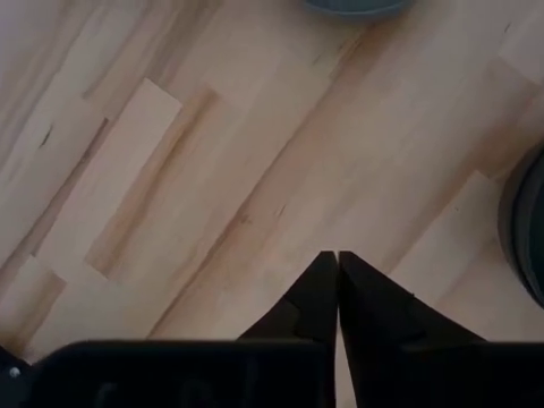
So how far away from us is the spot at (314, 33) in this picture, in mm? No need to be exact. Answer in JSON.
Answer:
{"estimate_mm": 296}
What depth does the camera see the spot at (356, 119) at, in mm? No need to be exact. Answer in JSON.
Answer:
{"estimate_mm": 298}
How distant is the spot at (356, 119) from the spot at (542, 150), in mm? No need to be exact. Answer in JSON.
Answer:
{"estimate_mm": 135}
What's the depth to the spot at (456, 252), in mm? No need to be exact. Answer in JSON.
Answer:
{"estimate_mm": 295}
